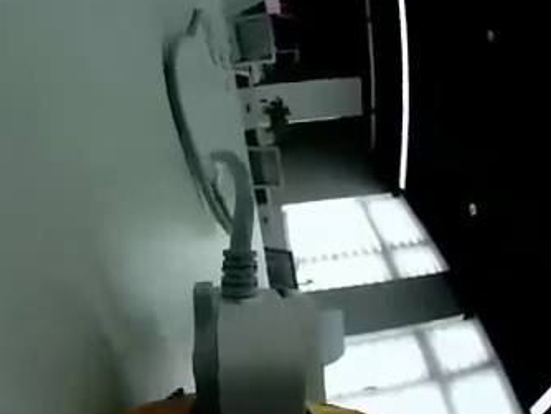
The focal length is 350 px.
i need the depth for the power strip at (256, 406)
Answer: Approximately 0.08 meters.
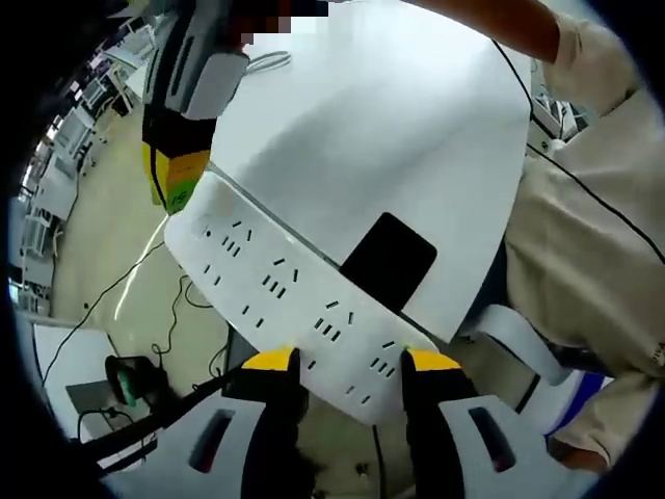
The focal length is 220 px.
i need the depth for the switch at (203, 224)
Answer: Approximately 0.13 meters.
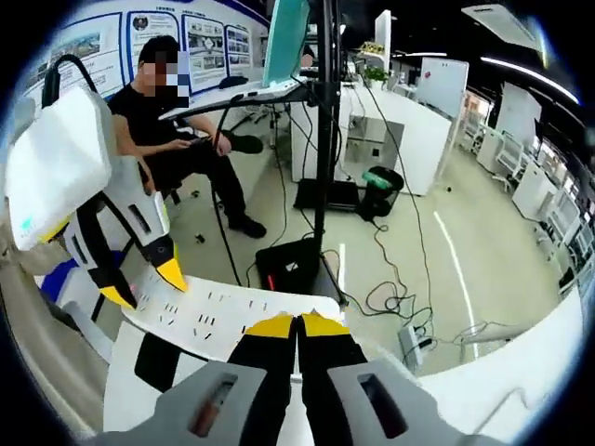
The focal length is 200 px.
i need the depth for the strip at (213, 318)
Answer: Approximately 0.14 meters.
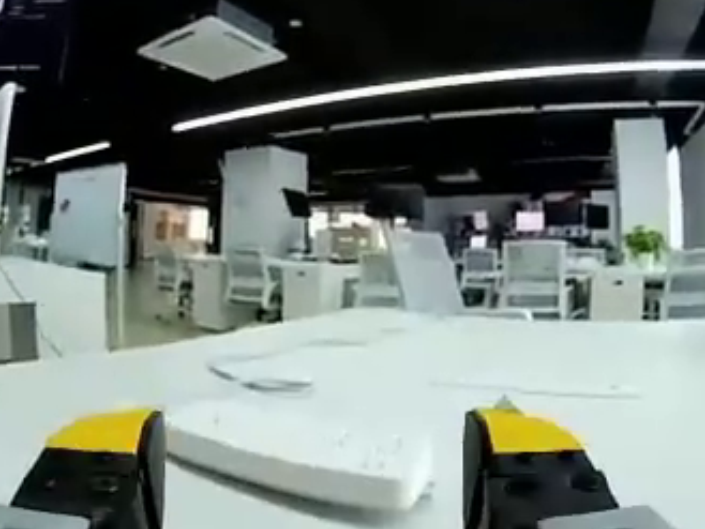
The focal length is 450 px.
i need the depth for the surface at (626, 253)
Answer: Approximately 3.26 meters.
